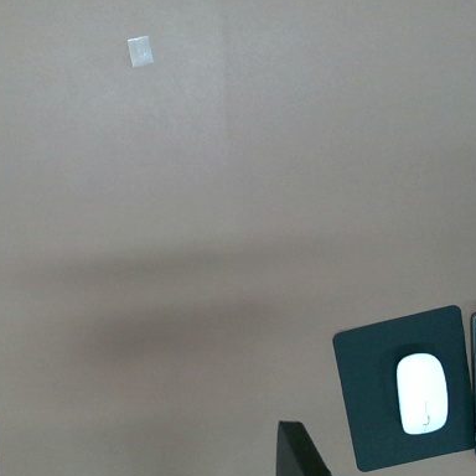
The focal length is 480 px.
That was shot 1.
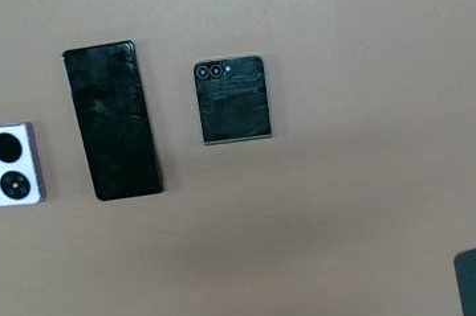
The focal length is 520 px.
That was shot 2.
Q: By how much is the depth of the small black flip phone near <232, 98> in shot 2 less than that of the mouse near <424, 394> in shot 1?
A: 79 millimetres
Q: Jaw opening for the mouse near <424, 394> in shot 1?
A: 60 millimetres
